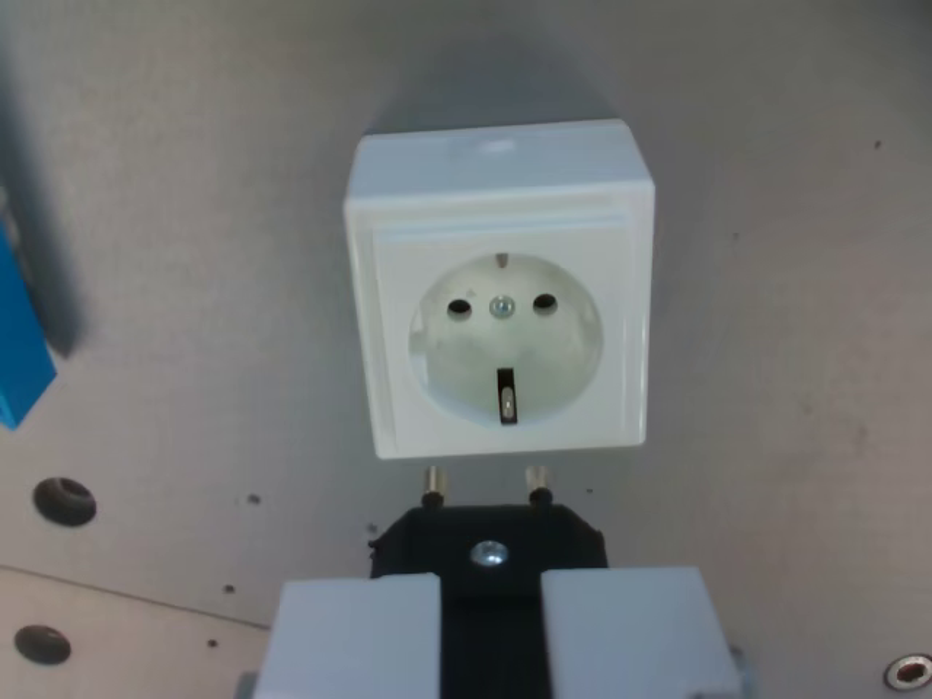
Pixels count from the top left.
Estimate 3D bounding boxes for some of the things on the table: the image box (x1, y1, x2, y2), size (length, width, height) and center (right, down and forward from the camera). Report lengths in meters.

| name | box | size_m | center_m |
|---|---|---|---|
| white power socket | [345, 119, 654, 459] | [0.061, 0.060, 0.051] | [0.008, -0.016, 0.202] |

